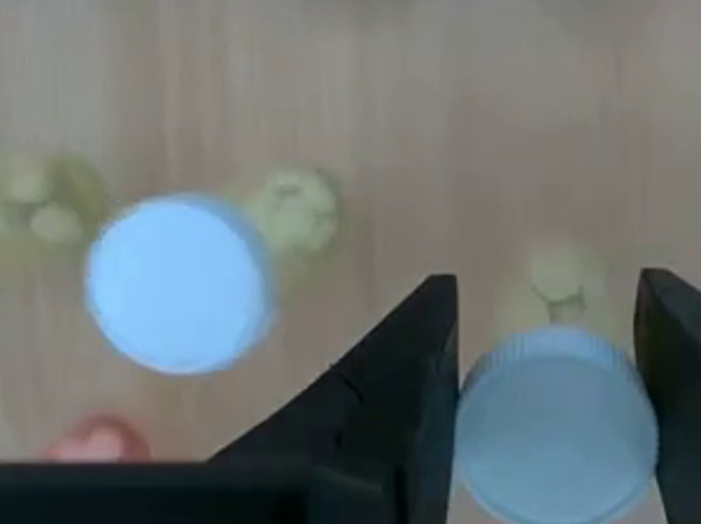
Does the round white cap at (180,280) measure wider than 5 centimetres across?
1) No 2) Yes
1
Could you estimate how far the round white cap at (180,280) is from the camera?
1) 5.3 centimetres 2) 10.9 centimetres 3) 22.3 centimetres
2
